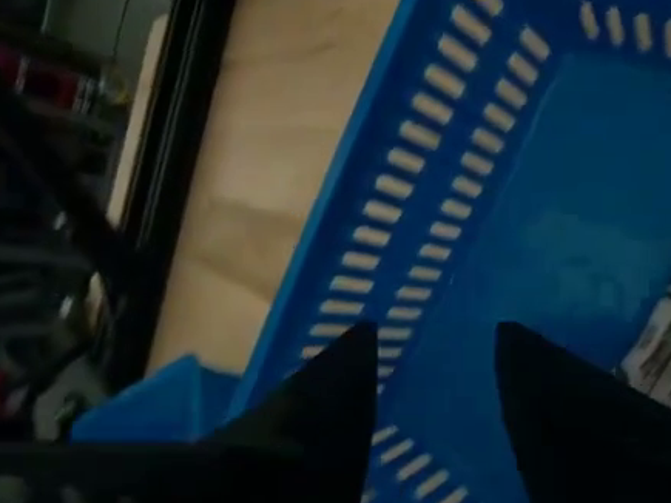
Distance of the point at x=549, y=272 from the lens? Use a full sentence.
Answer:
The camera sees the point at x=549, y=272 at a depth of 14.1cm.
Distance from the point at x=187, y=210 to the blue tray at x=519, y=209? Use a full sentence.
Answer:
As the crow flies, the blue tray at x=519, y=209 to the point at x=187, y=210 is 26.8cm.
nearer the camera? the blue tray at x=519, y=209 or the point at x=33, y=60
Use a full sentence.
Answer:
Looking at the blue tray at x=519, y=209 and the point at x=33, y=60, what sits nearer the lens is the blue tray at x=519, y=209.
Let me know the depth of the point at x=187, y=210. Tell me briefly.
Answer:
The point at x=187, y=210 lies at roughly 36.6cm from the camera.
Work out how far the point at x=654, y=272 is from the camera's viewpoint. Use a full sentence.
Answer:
Along the camera's viewing axis, the point at x=654, y=272 is 11.8cm out.
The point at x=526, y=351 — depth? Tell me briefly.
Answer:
The depth of the point at x=526, y=351 is 8.5cm.
